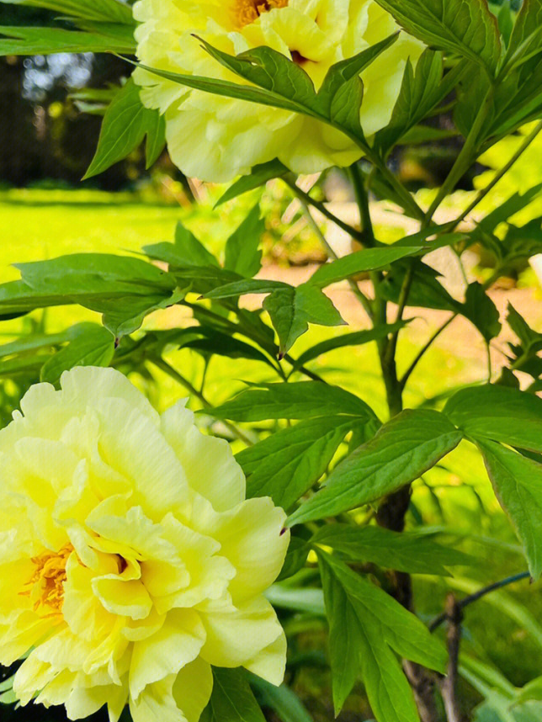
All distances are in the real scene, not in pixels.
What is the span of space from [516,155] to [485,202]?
2.11 metres

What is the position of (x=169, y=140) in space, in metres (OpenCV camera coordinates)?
(-0.04, -0.09, 0.32)

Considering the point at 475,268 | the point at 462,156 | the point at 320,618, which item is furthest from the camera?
the point at 475,268

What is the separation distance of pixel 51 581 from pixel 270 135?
174 millimetres

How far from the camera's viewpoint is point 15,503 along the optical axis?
26cm

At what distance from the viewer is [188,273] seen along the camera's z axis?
308mm

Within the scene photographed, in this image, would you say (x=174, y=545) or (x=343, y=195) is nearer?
(x=174, y=545)

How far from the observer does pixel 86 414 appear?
26cm

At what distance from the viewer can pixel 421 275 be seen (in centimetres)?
37

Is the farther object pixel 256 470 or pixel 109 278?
pixel 109 278

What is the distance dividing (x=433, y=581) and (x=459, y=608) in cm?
62

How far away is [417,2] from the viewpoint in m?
0.24

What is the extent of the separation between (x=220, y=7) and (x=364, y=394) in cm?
85

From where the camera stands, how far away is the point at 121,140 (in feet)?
1.19

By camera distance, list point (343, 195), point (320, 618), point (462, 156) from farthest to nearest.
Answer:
point (343, 195), point (320, 618), point (462, 156)

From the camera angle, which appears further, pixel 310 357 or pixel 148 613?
pixel 310 357

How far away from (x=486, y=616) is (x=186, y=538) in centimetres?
91

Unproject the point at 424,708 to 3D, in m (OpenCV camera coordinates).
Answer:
(0.08, 0.19, 0.46)

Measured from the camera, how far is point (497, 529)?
121cm

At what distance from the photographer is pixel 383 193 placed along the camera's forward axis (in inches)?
16.3

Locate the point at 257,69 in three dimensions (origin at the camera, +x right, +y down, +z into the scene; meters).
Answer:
(0.00, -0.09, 0.25)

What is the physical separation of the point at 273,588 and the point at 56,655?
0.45 m

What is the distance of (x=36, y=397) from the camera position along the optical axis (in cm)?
27
